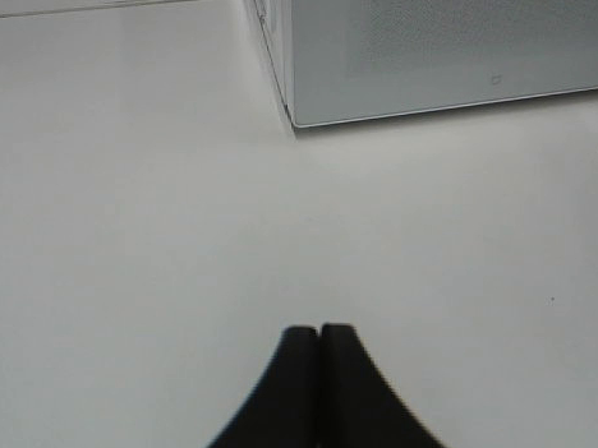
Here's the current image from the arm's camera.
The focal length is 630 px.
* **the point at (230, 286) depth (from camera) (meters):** 0.419
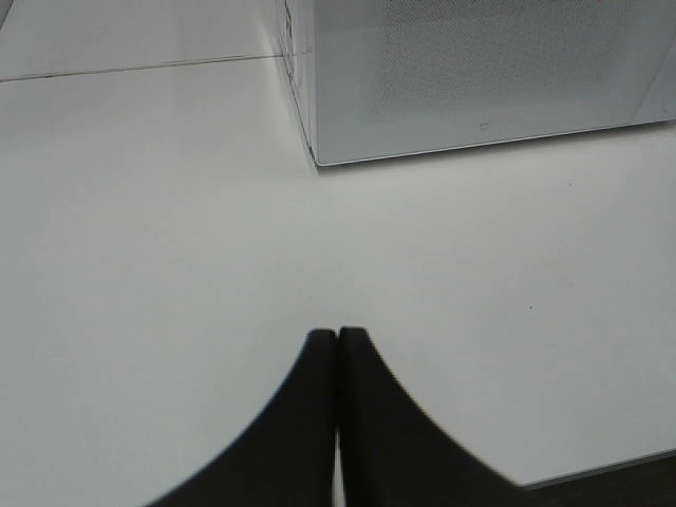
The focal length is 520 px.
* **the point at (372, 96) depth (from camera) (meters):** 0.452
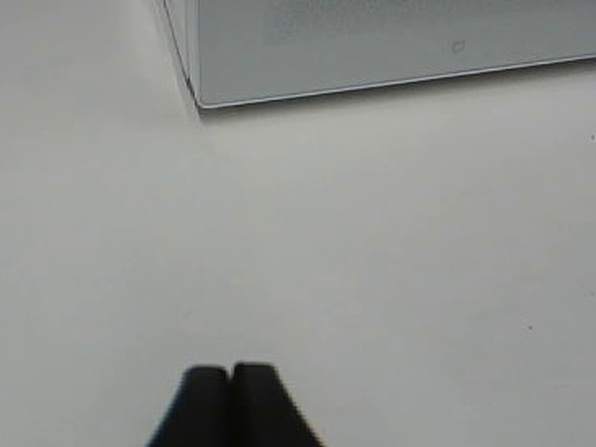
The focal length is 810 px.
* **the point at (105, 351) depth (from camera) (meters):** 0.407
